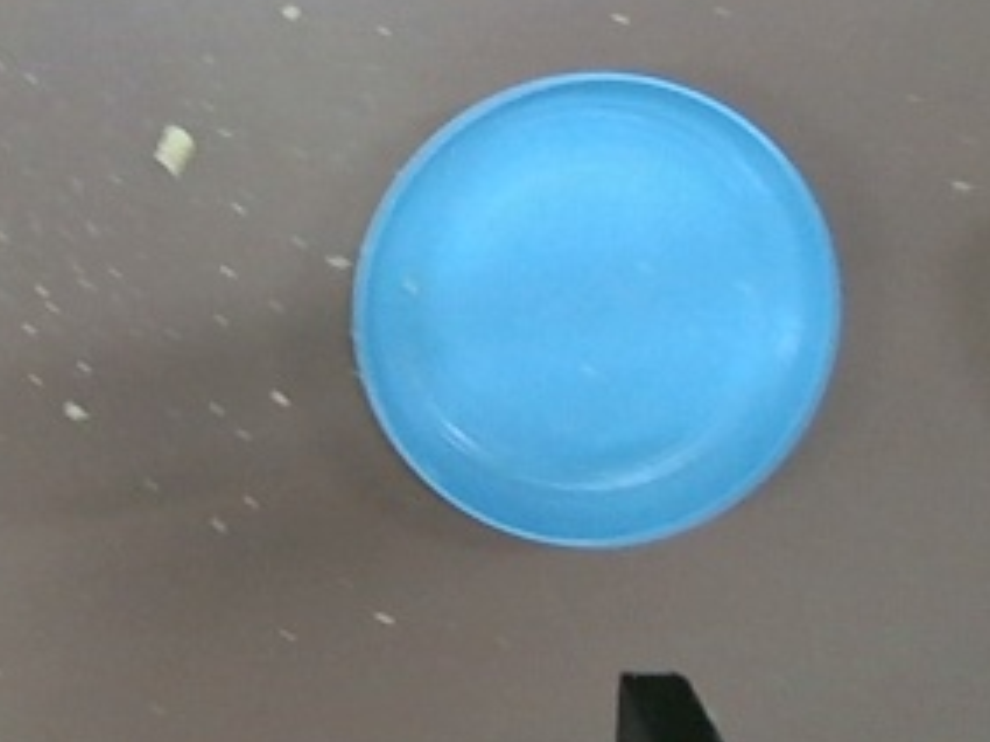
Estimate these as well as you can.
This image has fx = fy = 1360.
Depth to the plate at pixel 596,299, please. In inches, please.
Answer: ~22.7 in
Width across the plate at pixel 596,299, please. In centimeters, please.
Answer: ~20.0 cm
